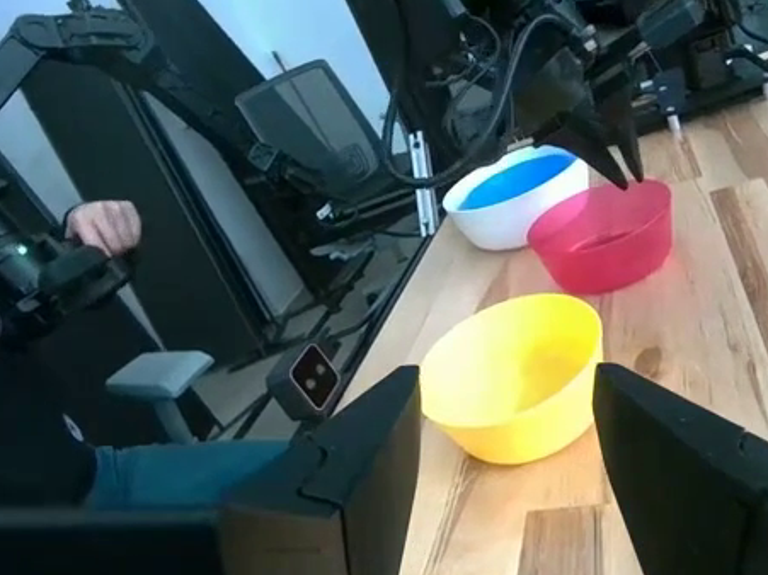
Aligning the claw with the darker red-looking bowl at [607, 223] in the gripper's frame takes 11.9 centimeters to the right and 6.3 centimeters down.
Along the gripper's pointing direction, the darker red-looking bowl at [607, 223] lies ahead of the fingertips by 39.9 centimeters.
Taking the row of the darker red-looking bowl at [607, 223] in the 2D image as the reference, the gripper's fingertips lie below it.
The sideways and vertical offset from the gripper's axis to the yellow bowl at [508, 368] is 2.0 centimeters to the right and 13.0 centimeters down.
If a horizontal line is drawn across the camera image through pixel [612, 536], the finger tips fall above it.
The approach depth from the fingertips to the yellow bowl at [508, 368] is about 24.7 centimeters.
